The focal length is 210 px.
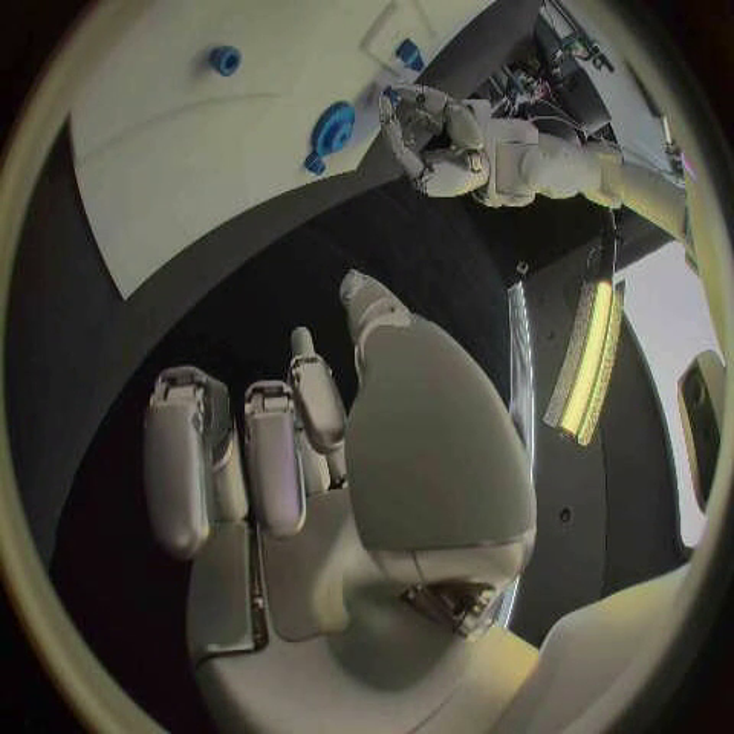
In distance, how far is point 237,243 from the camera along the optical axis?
218mm

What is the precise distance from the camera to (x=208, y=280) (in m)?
0.213

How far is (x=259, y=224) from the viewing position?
23.1 cm

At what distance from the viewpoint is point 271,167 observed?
6.39 inches

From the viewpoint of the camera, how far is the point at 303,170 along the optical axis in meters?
0.212

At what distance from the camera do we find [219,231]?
17.1 centimetres

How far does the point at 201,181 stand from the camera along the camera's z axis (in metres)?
0.105

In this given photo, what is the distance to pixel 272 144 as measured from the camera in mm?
138

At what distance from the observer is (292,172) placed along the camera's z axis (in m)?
0.196
